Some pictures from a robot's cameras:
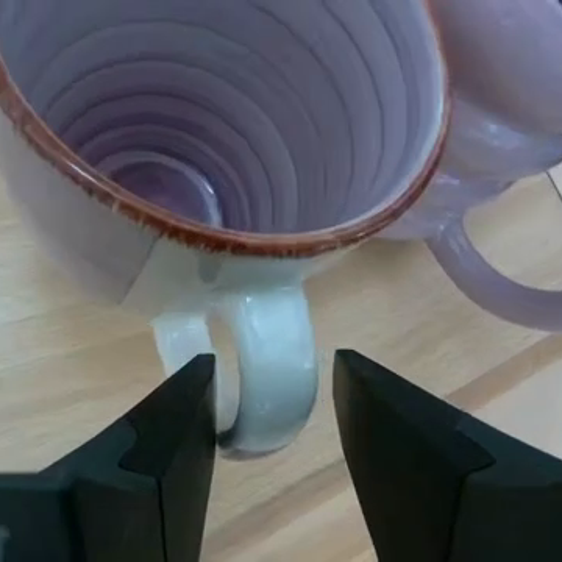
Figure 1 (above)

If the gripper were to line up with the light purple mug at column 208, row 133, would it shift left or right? Left
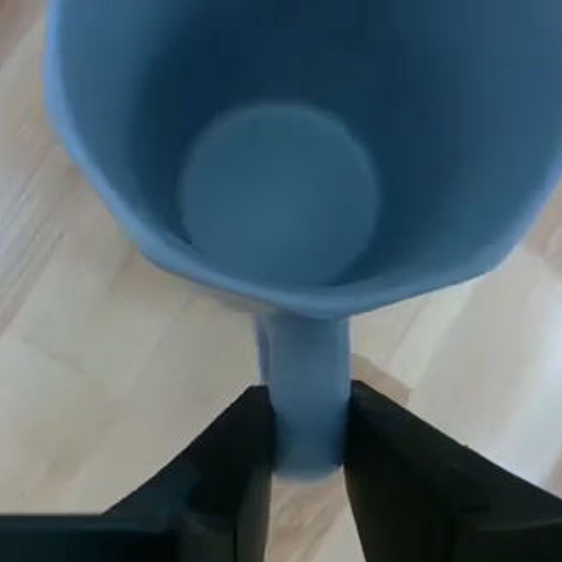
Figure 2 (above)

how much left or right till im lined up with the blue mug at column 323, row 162 Right by 8 mm
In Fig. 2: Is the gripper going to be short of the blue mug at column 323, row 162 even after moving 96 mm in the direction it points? No
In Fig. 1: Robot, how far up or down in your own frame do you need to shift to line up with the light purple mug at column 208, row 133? Up by 46 mm
